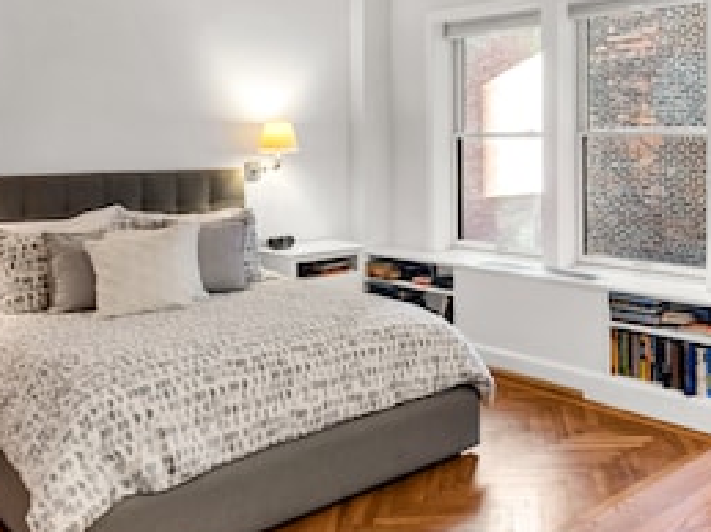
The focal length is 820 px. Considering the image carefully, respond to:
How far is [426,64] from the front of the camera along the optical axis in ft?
17.5

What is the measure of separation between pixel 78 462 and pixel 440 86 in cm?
342

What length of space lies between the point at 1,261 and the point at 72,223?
40 cm

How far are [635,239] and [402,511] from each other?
2077mm

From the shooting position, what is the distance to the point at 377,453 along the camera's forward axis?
3318 mm

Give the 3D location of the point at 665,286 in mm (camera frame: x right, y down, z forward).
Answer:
(1570, 115, 3988)

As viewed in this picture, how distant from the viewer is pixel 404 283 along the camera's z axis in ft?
17.6

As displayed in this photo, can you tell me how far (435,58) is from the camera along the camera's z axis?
5.31 metres

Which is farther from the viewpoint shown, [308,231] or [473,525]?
[308,231]

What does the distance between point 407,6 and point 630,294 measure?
261 cm

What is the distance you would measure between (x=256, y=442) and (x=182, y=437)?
265mm

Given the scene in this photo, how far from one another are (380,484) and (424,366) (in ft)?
1.52

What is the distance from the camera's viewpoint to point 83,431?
275 cm

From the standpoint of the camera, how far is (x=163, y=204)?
4830 millimetres

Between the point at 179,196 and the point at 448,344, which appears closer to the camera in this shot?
the point at 448,344

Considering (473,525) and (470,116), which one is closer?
(473,525)

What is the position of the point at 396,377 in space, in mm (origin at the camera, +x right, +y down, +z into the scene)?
(186, 422, 3354)

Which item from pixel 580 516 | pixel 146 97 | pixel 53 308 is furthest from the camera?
pixel 146 97

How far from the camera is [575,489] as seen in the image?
3269 mm

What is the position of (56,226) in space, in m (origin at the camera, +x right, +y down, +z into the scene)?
(-1.35, -0.22, 4.24)

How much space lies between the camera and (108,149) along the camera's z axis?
473cm

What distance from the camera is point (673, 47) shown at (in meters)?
4.01

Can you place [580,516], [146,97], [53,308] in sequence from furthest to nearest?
[146,97]
[53,308]
[580,516]
